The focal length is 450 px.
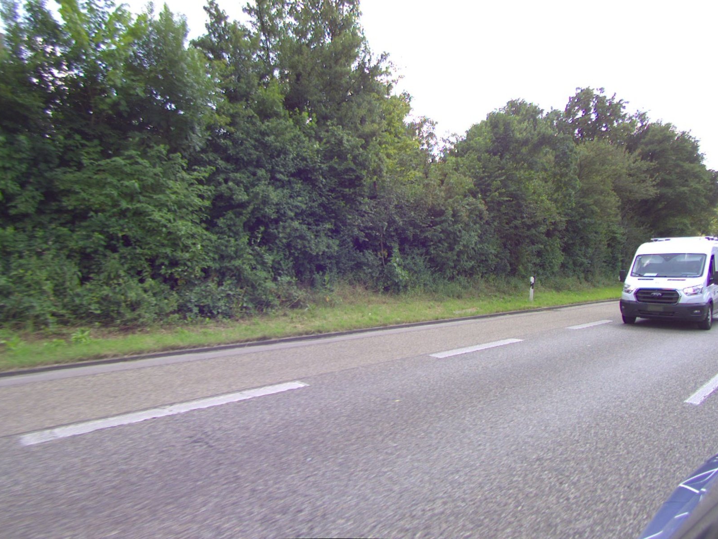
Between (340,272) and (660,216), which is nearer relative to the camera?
(340,272)

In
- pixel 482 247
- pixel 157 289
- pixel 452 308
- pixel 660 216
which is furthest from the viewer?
pixel 660 216

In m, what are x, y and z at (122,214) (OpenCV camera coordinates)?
(-5.86, -1.32, 10.72)

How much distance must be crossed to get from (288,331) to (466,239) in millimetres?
11828

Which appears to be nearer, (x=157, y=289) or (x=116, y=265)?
(x=116, y=265)

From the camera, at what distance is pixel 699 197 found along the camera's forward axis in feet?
133

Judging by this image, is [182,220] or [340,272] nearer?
[182,220]

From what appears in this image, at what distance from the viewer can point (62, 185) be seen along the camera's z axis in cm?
962

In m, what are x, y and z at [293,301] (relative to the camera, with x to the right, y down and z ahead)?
(-1.88, 0.87, 12.60)

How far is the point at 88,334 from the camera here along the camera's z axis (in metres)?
8.06

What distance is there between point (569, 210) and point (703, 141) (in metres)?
29.9

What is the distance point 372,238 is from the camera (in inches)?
679

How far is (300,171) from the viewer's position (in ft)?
50.4

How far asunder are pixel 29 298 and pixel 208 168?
6726 mm

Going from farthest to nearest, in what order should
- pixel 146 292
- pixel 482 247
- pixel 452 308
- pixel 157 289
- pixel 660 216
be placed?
pixel 660 216
pixel 482 247
pixel 452 308
pixel 157 289
pixel 146 292

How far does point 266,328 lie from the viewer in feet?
31.3

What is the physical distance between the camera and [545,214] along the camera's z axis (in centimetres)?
2370

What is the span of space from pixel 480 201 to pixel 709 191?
35.2 m

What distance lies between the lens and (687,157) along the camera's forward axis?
41031mm

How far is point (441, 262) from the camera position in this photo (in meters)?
19.1

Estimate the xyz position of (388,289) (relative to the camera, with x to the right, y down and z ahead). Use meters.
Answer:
(1.08, 0.73, 16.53)

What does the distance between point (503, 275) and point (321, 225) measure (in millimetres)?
12524

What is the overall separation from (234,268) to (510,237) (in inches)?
636
